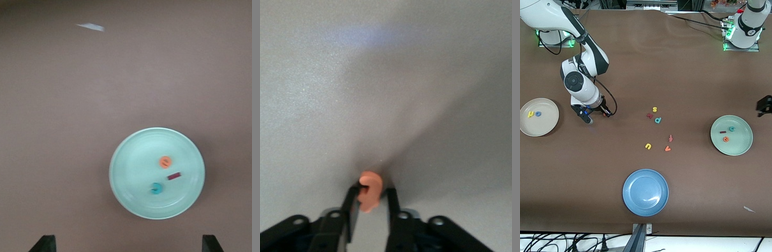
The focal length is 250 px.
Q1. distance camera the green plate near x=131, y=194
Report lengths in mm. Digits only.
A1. 539

